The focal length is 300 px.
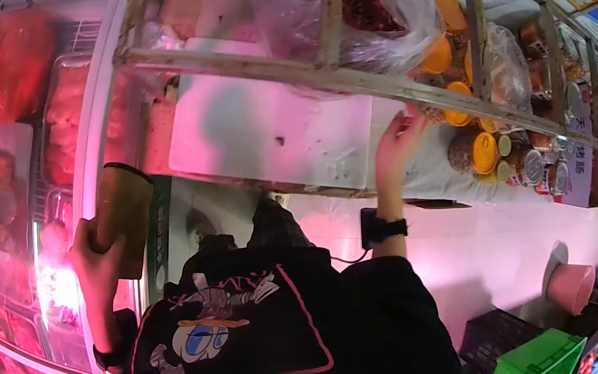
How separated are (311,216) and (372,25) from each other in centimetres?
98.8

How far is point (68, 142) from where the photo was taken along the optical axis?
2.054 ft

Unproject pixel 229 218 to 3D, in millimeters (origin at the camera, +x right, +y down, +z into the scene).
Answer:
(-307, 142, 1288)

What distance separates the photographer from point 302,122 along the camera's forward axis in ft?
2.02

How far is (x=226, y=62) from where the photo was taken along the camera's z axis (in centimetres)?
33.6

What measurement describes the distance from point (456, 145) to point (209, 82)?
0.60 m

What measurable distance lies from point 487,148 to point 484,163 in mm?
37

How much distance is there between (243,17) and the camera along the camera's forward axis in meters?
0.56

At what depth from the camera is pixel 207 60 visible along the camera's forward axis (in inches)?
13.20

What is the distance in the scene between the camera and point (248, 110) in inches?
23.40

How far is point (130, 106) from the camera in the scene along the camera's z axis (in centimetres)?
62.4

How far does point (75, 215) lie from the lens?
1.497 ft

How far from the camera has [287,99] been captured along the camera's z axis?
604mm

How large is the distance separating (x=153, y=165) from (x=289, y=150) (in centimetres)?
29.1

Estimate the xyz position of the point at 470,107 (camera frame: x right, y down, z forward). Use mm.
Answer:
(269, -115, 396)

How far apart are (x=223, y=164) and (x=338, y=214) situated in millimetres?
745

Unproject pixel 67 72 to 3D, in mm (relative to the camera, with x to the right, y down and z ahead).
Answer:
(-669, -308, 616)

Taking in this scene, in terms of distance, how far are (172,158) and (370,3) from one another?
50.4 centimetres
